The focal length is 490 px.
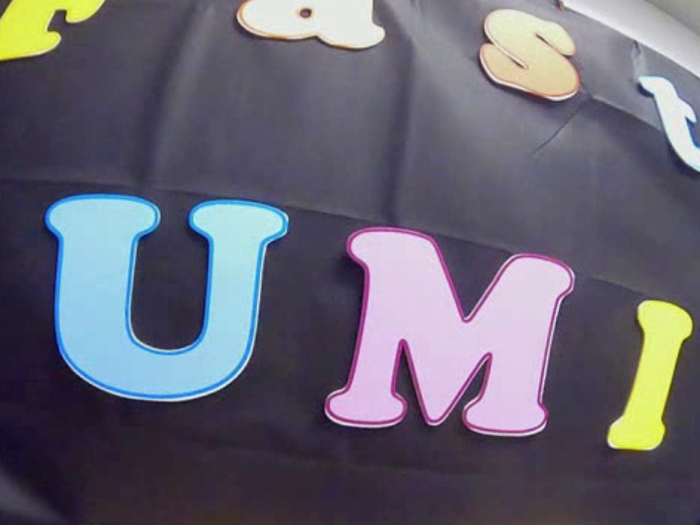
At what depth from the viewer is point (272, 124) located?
0.717 m

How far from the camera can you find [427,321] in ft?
2.289

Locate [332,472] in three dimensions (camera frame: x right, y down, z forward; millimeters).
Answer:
(-22, 367, 672)

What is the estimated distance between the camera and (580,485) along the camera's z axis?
0.707m

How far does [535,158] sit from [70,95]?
780 millimetres

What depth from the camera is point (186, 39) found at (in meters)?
0.705

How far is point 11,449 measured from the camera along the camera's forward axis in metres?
0.603

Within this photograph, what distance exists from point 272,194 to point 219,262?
0.463 feet

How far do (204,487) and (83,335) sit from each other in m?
0.338

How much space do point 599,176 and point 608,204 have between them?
0.058 m

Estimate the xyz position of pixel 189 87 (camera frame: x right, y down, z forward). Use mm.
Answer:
(-241, -339, 702)

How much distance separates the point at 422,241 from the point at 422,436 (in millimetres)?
340

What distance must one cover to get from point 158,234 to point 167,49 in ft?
1.229

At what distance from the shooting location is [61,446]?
24.51 inches

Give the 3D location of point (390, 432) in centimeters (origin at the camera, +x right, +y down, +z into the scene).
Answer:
(6.7, 28.9, 68.2)

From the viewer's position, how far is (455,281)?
71.9cm

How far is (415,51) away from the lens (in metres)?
0.764

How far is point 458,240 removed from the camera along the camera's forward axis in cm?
73.0
